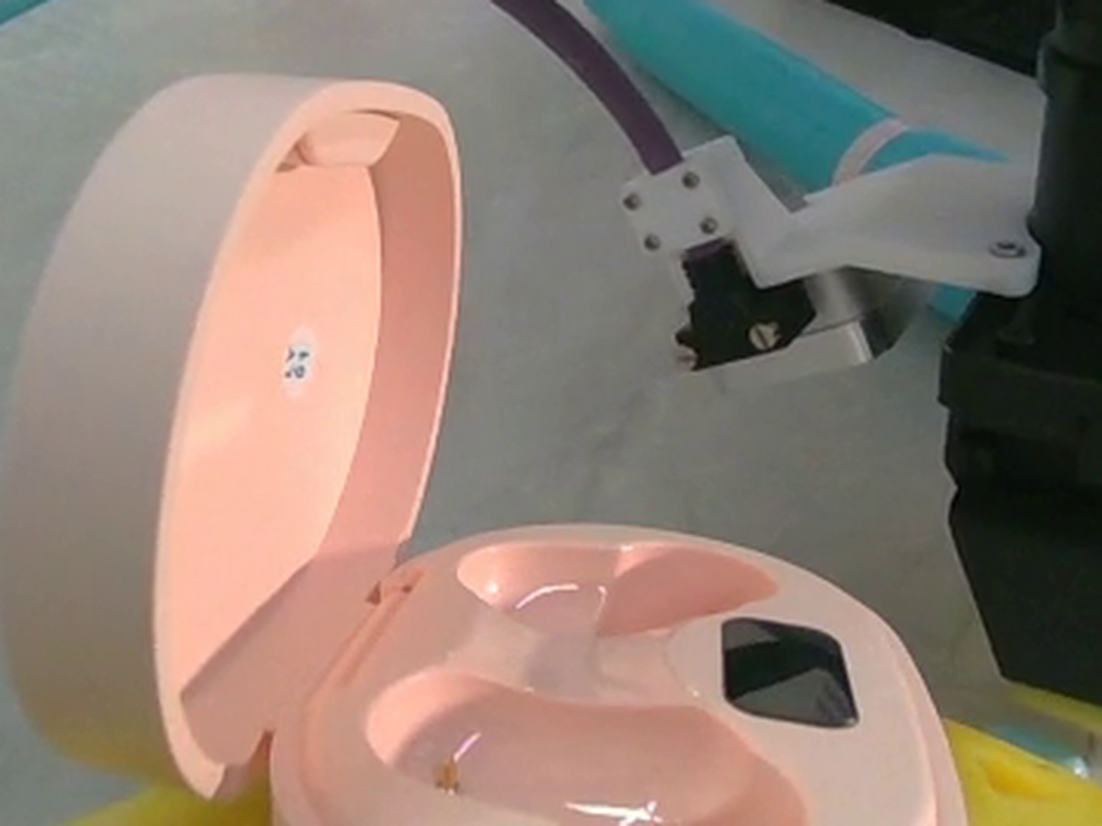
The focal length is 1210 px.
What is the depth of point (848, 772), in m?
0.066
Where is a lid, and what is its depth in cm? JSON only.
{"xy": [240, 333], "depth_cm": 8.1}
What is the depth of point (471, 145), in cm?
41.8
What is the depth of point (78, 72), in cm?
46.2
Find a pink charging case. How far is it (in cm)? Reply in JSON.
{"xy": [621, 815], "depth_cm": 6.6}
